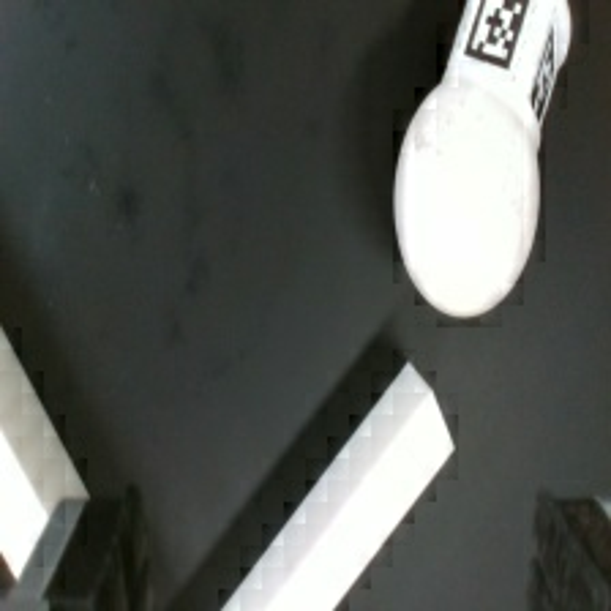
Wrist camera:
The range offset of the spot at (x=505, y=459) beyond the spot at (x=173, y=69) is 4.6 centimeters.
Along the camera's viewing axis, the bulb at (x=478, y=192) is 16.6 centimeters out.
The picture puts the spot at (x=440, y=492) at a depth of 24.2 centimeters.
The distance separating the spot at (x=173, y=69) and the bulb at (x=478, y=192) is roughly 13.7 centimeters.
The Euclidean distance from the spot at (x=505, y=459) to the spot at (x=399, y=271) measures 9.0 centimeters.
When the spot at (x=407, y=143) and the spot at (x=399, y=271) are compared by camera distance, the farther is the spot at (x=399, y=271).
